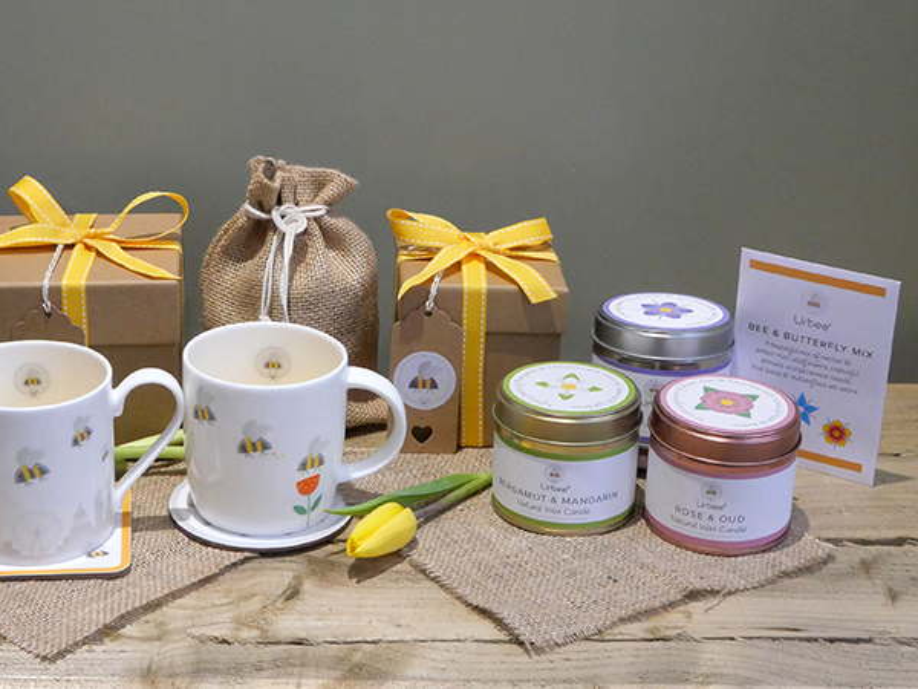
Prompt: Can you tell how far the burlap placemat near (569, 564) is from the camera, in centimetres? Just the number.
Response: 90.7

Prompt: How far does the small kraft gift box near (87, 288) lie from the point of view of this shot, in centimetres? Just the number.
Response: 99.2

Prompt: From where this photo was taken, how far away is the white ceramic mug near (39, 450), in centimetres? Just the number.
Response: 86.6

Prompt: What depth would a depth sensor at the camera report for the burlap drawstring bag, in centimetres? Just the number.
Response: 103.8

Prompt: camera to the yellow ribbon near (476, 285) distance pls
(Unit: centimetres) Just the number.
Response: 100.9

